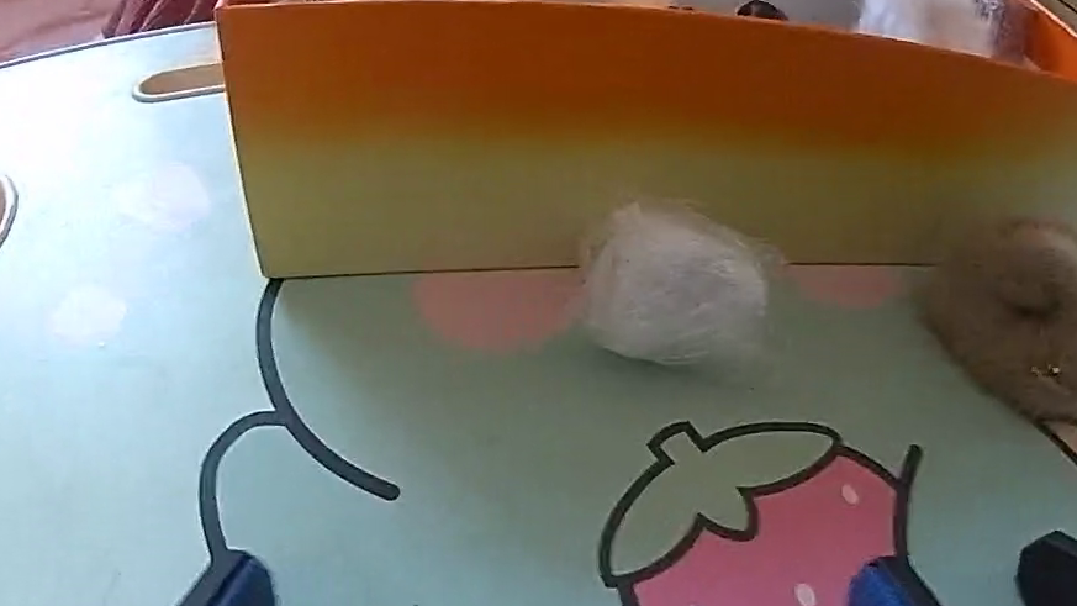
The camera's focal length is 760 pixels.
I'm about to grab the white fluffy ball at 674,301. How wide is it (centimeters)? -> About 3.7 centimeters
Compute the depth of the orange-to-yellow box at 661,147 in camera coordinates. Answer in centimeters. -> About 15.4 centimeters
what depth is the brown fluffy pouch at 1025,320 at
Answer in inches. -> About 6.1 inches
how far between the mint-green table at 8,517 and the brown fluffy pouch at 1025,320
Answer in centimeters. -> About 22.7 centimeters
